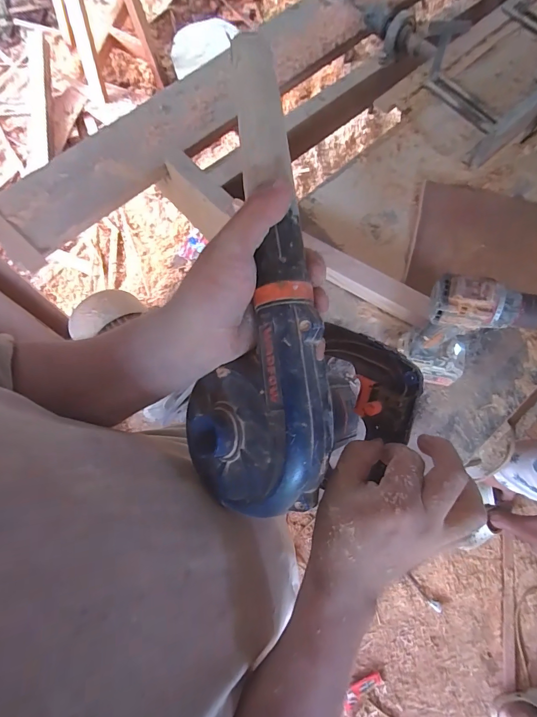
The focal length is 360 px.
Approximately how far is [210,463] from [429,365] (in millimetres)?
421

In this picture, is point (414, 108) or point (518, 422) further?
point (414, 108)

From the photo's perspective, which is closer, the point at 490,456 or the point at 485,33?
the point at 490,456

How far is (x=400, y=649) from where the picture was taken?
1.02m

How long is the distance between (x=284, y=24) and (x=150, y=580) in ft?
4.83

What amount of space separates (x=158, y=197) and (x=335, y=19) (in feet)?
3.01

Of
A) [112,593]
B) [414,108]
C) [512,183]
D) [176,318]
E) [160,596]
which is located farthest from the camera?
[414,108]

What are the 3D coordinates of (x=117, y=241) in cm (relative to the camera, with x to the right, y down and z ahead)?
(-62.6, -47.1, 169.6)

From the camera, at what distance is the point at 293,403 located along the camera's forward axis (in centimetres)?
25.1

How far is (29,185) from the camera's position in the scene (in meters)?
1.01

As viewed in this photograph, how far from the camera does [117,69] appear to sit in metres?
1.84

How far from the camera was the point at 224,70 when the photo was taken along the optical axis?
3.607ft

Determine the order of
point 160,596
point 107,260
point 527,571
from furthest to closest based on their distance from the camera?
point 107,260 → point 527,571 → point 160,596

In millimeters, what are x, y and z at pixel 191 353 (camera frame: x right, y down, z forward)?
(-56, 1, 284)

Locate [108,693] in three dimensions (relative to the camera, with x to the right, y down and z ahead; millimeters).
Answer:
(-79, 168, 167)

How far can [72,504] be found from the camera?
0.20m

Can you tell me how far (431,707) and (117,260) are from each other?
2.04 meters

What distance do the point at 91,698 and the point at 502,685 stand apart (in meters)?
1.45

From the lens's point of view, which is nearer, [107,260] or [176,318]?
[176,318]

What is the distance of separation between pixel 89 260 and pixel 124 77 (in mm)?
867

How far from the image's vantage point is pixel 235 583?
0.28 m

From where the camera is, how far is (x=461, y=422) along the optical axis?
23.84 inches

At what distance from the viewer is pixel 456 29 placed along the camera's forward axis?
92.3 cm
